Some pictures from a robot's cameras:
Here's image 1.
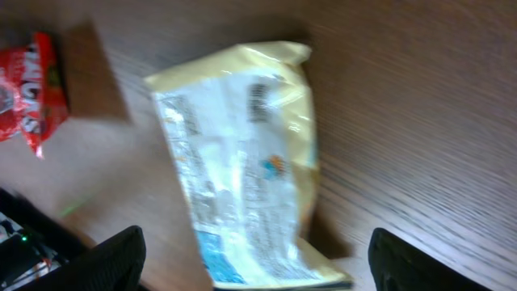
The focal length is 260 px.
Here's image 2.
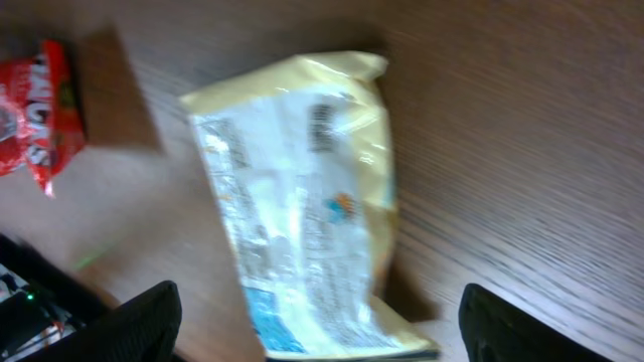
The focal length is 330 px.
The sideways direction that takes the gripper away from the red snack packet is right.
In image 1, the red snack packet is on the left.
